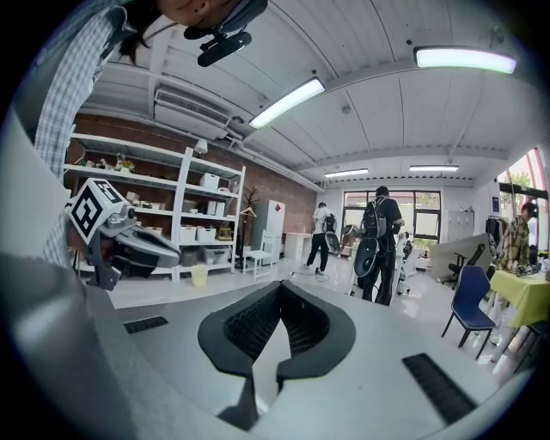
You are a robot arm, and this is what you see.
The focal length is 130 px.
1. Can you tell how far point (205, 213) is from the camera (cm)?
215.0 centimetres
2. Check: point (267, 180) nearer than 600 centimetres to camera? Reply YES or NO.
YES
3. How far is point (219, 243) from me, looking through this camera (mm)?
2033 millimetres
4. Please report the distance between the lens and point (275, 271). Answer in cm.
264.8 centimetres
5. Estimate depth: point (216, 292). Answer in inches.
60.2 inches
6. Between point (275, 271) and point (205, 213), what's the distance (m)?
1.787 metres
